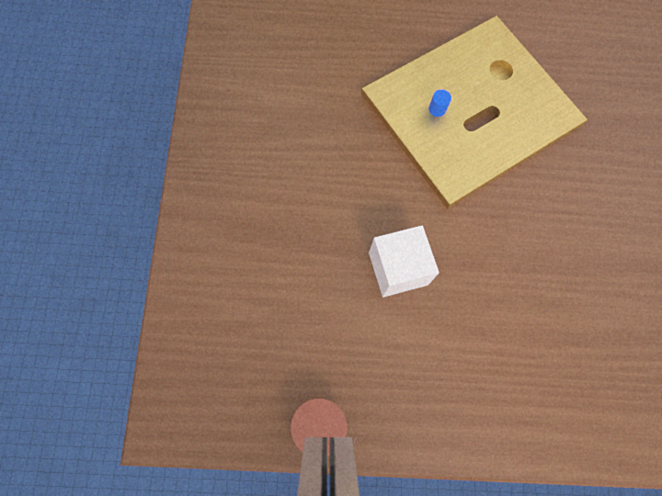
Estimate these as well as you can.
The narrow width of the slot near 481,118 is 1.1 centimetres.
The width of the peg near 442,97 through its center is 1.3 centimetres.
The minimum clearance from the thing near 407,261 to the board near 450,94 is 3.5 centimetres.
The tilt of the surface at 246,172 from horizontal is 0°.
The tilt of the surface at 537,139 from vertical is 90°.
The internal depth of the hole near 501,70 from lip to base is 0.7 centimetres.
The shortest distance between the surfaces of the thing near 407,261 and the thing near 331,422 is 7.6 centimetres.
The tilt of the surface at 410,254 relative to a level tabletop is 0°.
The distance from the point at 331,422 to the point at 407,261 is 10.6 centimetres.
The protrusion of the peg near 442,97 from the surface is 1.5 centimetres.
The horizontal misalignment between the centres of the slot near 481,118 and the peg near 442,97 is 3.3 centimetres.
